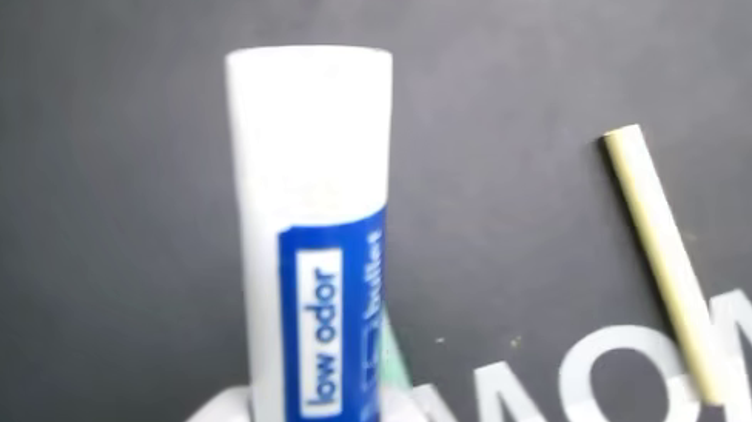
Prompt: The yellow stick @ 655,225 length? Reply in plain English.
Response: Judging from the image, the yellow stick @ 655,225 is about 3.3 in long.

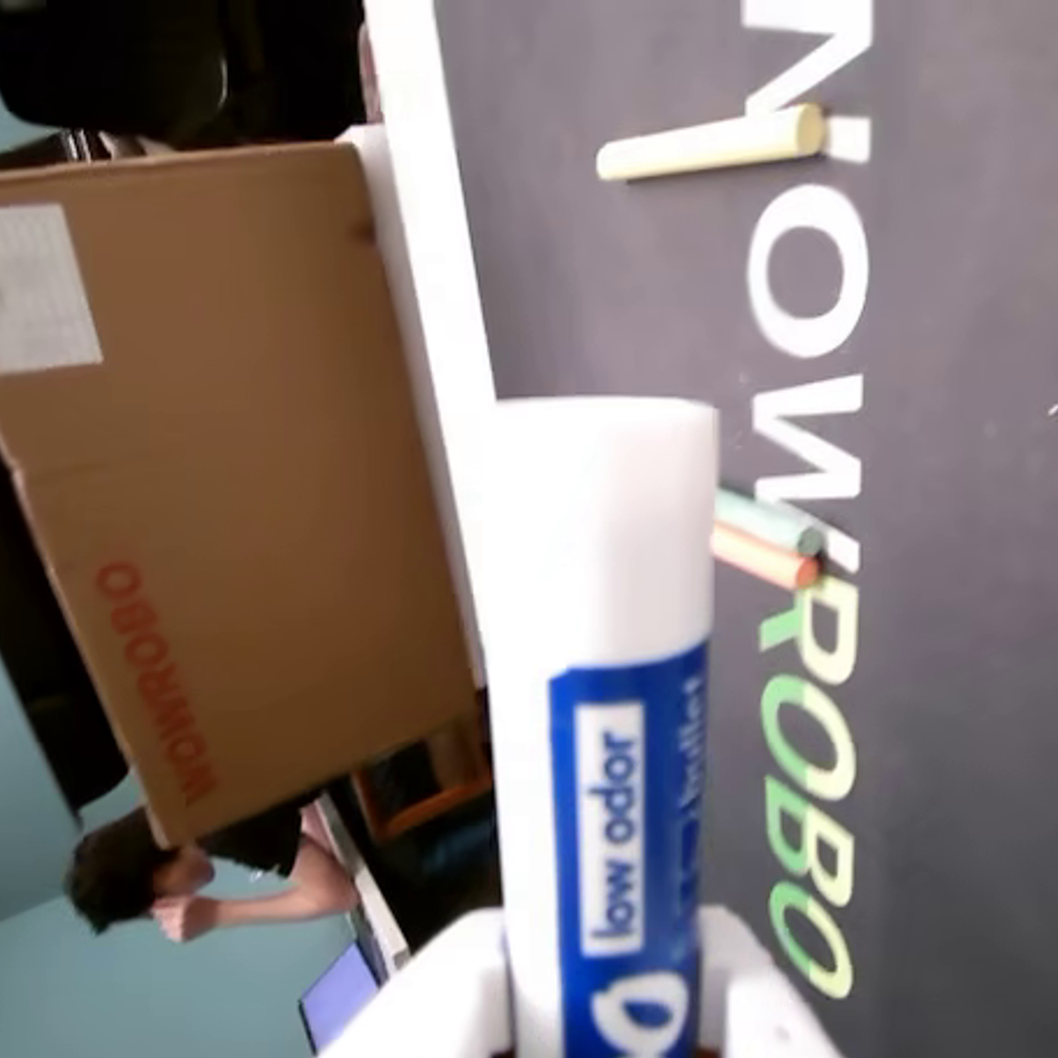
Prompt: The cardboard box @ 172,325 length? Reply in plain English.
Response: Judging from the image, the cardboard box @ 172,325 is about 15.6 in long.

